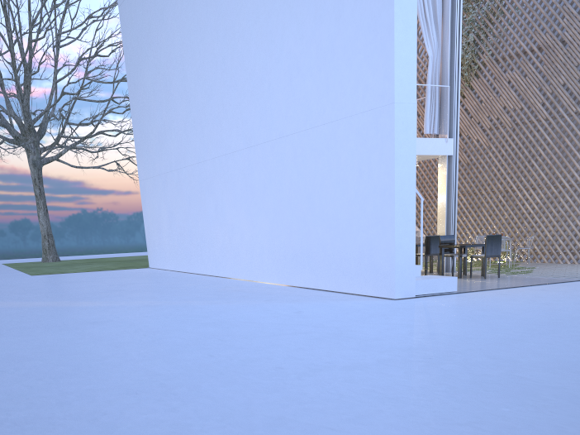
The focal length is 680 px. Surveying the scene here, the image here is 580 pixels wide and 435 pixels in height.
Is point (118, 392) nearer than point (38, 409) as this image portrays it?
No

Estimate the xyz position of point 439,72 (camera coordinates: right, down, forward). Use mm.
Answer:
(1583, -1434, 8098)

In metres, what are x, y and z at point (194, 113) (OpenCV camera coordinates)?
(-1.17, -1.19, 9.49)

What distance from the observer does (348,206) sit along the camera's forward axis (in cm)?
608

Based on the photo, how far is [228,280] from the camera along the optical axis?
841cm

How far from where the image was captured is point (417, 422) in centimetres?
200

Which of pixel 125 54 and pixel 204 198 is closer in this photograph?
pixel 204 198

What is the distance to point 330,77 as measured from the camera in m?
6.32

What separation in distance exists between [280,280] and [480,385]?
16.5ft

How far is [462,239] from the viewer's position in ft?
33.5

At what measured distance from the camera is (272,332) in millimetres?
4014

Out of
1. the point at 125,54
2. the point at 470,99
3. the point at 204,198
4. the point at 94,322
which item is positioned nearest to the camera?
the point at 94,322

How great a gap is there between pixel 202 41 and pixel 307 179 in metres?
3.01

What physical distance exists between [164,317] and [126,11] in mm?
7885

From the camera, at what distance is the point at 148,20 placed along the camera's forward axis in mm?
10943

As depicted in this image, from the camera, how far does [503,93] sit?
9676 mm

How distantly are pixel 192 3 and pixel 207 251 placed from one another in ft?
9.01

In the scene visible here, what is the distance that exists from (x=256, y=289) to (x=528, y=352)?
4.29 m

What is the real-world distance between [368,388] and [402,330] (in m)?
1.43

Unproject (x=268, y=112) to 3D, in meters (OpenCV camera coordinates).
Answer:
(-0.21, -0.95, 7.47)

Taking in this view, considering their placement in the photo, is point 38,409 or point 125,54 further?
point 125,54

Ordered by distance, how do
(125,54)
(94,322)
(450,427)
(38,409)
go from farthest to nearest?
(125,54)
(94,322)
(38,409)
(450,427)

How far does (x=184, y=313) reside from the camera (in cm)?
524
